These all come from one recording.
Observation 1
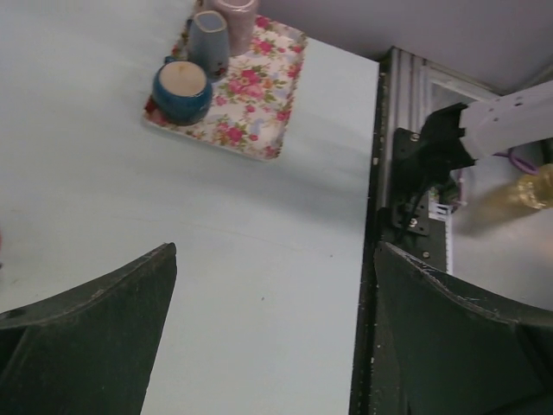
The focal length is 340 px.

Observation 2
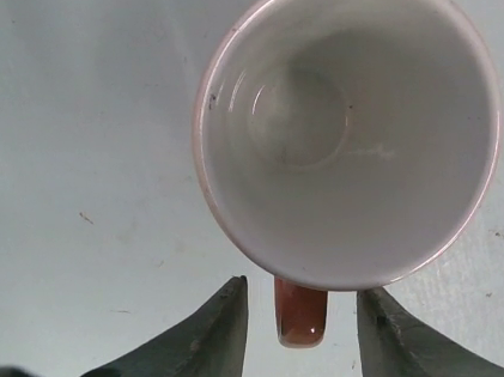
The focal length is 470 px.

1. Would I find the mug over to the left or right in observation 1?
left
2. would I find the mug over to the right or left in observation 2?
right
